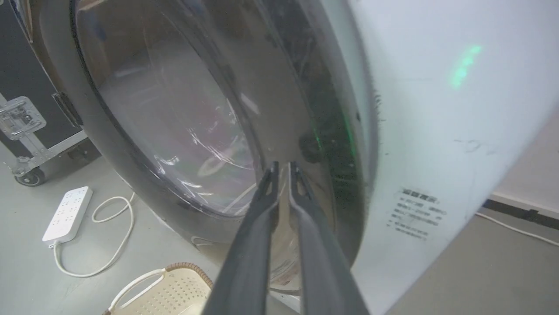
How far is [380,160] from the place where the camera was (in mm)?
142

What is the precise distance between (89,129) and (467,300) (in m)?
0.890

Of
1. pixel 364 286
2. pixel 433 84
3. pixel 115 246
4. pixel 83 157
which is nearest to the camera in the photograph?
pixel 433 84

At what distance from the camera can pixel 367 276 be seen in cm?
23.1

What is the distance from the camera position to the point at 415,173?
13.3 centimetres

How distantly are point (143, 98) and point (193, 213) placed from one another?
0.192m

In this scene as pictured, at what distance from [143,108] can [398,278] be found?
39.6 centimetres

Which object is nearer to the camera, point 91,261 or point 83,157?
point 91,261

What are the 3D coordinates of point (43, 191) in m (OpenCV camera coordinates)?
(-1.043, 0.157, 0.898)

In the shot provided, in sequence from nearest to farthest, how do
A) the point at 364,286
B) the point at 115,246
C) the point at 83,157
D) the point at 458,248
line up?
the point at 364,286, the point at 458,248, the point at 115,246, the point at 83,157

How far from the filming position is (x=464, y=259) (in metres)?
0.565

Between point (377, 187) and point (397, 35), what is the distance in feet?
0.324

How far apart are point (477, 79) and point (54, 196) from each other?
1.321 m

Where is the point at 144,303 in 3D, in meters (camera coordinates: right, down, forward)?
(-0.287, 0.318, 0.445)

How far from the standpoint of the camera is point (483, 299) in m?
0.487

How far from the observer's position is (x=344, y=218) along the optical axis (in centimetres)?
12.2

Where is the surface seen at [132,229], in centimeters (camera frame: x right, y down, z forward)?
(-49.7, 24.9, 71.4)

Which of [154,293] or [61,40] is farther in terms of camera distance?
[154,293]

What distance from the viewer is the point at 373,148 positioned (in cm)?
13.8

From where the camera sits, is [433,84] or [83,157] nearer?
[433,84]

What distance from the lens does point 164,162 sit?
1.208 ft

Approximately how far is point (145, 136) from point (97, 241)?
595 mm

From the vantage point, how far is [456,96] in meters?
0.100
